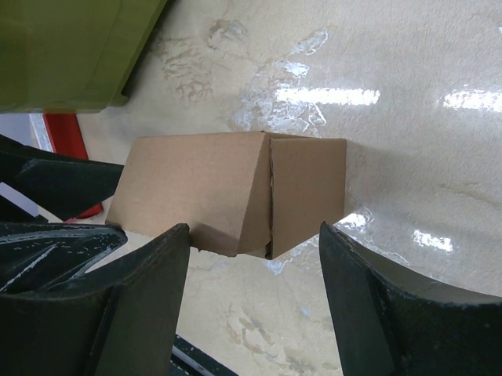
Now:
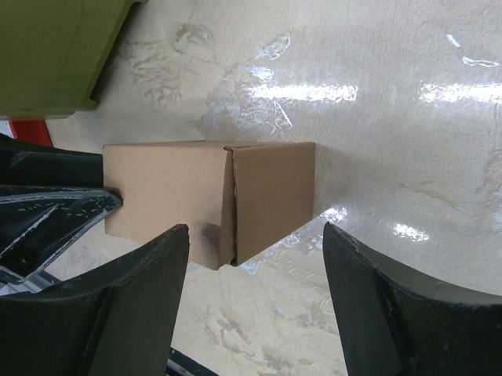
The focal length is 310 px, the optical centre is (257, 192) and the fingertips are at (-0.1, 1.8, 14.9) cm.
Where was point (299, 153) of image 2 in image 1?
[332, 149]
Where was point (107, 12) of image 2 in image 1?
[143, 8]
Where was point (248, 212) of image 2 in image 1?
[284, 206]
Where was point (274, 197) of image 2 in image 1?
[309, 192]
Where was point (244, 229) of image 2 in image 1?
[280, 223]
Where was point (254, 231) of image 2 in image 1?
[288, 225]
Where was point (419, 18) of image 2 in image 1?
[468, 10]
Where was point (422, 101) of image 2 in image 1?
[468, 98]
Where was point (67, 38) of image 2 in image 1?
[105, 33]
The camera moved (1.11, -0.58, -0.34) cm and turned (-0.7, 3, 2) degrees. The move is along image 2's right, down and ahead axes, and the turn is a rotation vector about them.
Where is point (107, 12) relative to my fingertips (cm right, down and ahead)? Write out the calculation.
Same point in image 1: (143, 8)
Lens distortion: small, but there's too little parallax to triangulate reliably
Depth by eye: about 26.9 cm
Right of the camera: about -13.3 cm
Down from the camera: about -15.9 cm
From the fingertips = (right, down, depth) - fingertips = (-13.3, -15.9, 26.9) - (-0.1, 1.8, 14.9) = (-13.2, -17.7, 12.0) cm
Between the fingers? no
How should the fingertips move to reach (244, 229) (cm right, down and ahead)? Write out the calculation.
Same point in image 1: (280, 223)
Lens distortion: small
Without the rotation = (280, 223) rotated by (0.7, -3, -2) degrees = (265, 219)
Shift in x = 265 - 244 = 21 px
Pixels from centre = 265 - 257 = 8 px
Depth = (focal length * move right - pixels from centre * move ahead) / shift = (310 * 1.11 - 8 * (-0.34)) / 21 = (344.1 - (-2.72)) / 21 = 346.82 / 21 = 16.5 cm
Right of the camera = (x - centre x) * depth / focal length = (244 - 257) * 16.5 / 310 = -0.7 cm
Down from the camera = (y - centre y) * depth / focal length = (229 - 192) * 16.5 / 310 = 2.0 cm
From the fingertips = (right, down, depth) - fingertips = (-0.7, 2.0, 16.5) - (-0.1, 1.8, 14.9) = (-0.6, 0.2, 1.6) cm
Between the fingers? maybe
